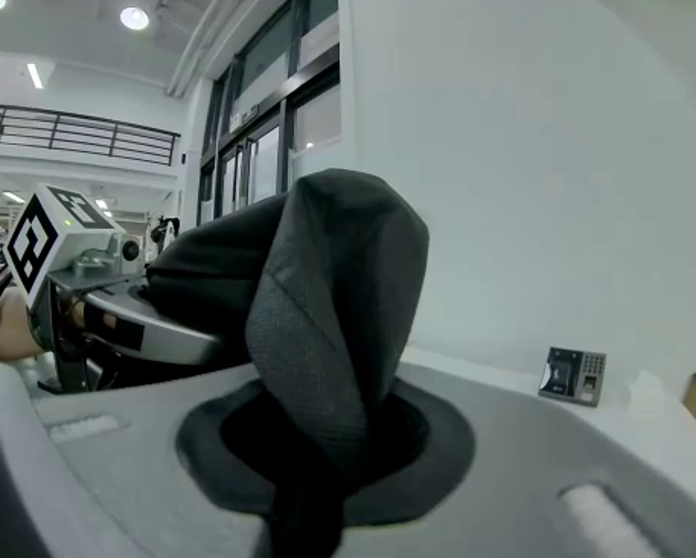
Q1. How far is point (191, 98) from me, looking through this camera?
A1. Approximately 3.1 m.

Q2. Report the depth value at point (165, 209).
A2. Approximately 4.2 m.

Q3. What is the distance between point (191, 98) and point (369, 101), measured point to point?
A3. Approximately 4.7 m.

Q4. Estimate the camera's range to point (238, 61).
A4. Approximately 2.4 m.

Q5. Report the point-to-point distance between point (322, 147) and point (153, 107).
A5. Approximately 4.6 m.

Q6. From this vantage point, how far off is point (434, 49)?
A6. Approximately 0.7 m.

